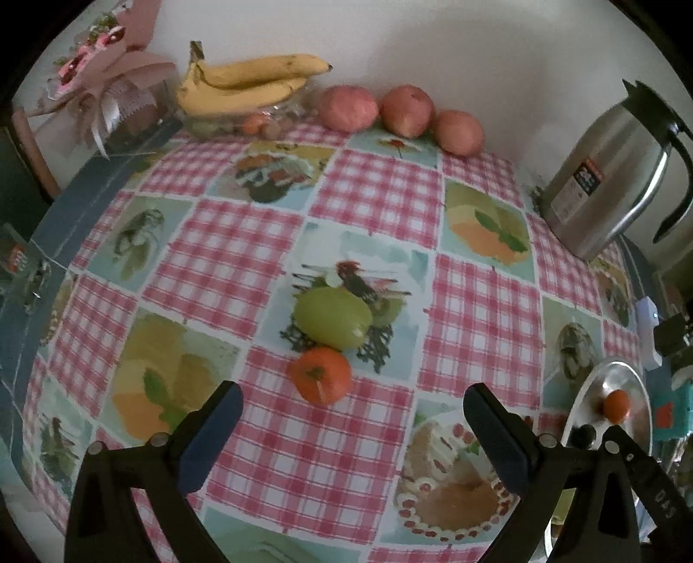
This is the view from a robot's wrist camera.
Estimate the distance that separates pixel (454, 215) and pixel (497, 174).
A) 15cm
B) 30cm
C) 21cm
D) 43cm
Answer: A)
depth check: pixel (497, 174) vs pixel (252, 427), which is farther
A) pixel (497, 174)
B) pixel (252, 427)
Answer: A)
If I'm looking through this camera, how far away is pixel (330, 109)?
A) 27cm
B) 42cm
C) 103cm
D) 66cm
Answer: A)
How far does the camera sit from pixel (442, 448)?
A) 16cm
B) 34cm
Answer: A)
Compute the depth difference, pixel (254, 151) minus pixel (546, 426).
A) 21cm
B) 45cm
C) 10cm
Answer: C)
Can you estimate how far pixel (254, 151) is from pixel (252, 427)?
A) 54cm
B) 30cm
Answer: B)
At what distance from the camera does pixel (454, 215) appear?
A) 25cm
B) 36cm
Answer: A)
